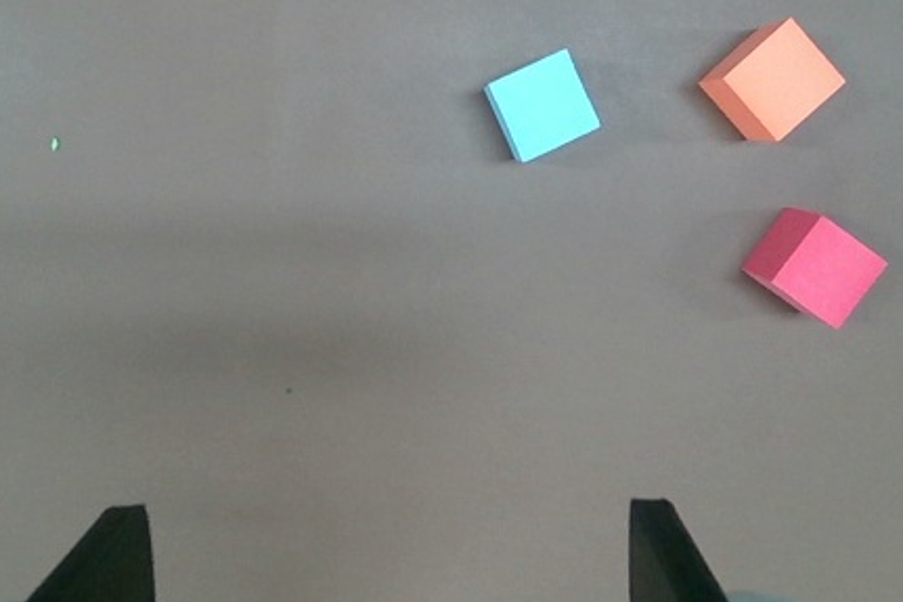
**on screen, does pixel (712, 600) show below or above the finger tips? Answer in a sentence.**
In the picture, pixel (712, 600) is below the finger tips.

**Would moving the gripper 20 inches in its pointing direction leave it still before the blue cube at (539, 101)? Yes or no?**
no

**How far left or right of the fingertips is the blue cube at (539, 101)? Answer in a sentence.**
The sideways correction needed to align the end effector with the blue cube at (539, 101) is 3.1 inches to the right.

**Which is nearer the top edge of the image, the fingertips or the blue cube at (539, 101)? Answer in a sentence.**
The blue cube at (539, 101) is nearer the top of the image than the fingertips.

